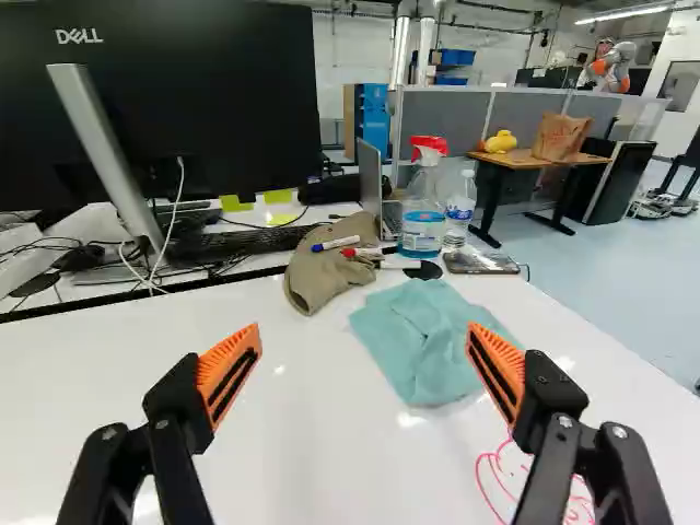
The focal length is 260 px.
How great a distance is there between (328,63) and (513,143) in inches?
151.01

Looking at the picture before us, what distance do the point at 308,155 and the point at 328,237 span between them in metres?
0.20

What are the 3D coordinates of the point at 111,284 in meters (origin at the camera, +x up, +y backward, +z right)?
(-0.027, -0.526, -0.510)

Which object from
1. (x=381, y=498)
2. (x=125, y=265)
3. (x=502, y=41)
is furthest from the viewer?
(x=502, y=41)

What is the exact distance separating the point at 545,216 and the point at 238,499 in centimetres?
370.4

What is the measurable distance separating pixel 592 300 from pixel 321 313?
210.3cm

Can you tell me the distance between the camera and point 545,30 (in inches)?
176.89

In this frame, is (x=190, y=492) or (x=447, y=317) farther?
(x=447, y=317)

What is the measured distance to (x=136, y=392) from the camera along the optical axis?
34.0 cm

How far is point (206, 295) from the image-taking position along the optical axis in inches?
20.50

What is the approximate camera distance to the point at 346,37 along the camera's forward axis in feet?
14.17

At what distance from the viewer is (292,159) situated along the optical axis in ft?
2.02

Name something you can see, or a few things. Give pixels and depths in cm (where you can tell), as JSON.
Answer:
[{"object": "brown cloth", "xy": [318, 275], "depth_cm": 54.6}, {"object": "clear bottle", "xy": [459, 209]}, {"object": "green towel", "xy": [427, 340], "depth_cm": 38.6}, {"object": "white table", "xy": [296, 416], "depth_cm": 32.1}, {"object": "spray bottle", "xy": [423, 209], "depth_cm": 58.8}]

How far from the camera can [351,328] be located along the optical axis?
1.478 feet

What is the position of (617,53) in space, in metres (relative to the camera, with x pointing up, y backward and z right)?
(2.219, -2.500, 2.608)

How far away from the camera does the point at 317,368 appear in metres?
0.38

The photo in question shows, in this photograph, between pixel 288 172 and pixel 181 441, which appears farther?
pixel 288 172

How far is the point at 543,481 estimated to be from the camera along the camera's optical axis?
84 millimetres
